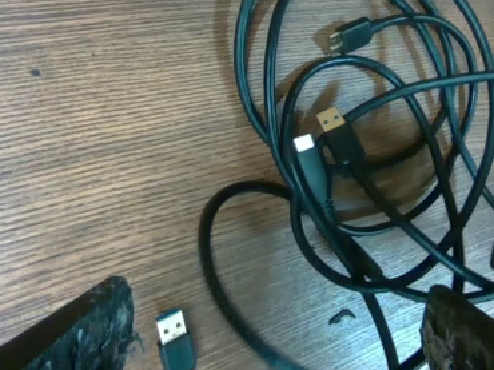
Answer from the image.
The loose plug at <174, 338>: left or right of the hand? left
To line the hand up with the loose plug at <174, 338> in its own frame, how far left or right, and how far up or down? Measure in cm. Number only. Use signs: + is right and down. (-5.1, 9.7)
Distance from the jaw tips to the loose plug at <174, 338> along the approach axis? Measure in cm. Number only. 7.2
